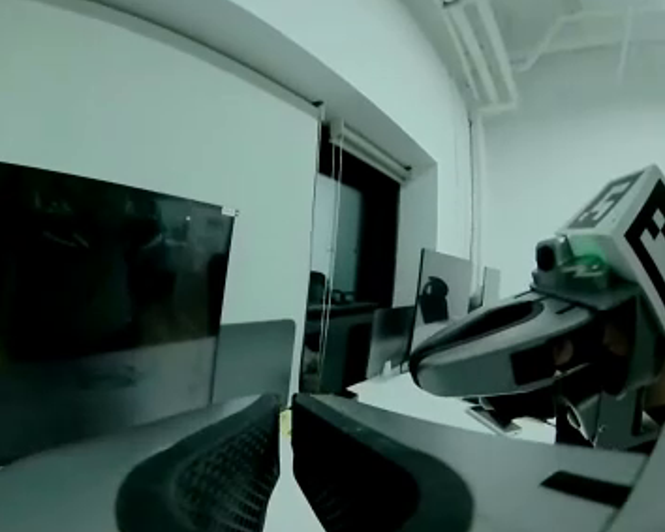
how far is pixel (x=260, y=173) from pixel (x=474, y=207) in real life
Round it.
247 centimeters
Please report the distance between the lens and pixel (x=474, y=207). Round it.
270 centimeters
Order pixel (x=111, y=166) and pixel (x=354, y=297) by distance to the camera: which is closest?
pixel (x=111, y=166)
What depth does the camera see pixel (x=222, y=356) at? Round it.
52 centimeters
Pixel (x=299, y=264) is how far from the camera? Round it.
103 centimeters
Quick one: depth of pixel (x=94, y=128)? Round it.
47 centimeters
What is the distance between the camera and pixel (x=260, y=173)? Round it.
86 centimeters
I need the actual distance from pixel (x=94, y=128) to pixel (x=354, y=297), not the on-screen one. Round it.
154 centimeters
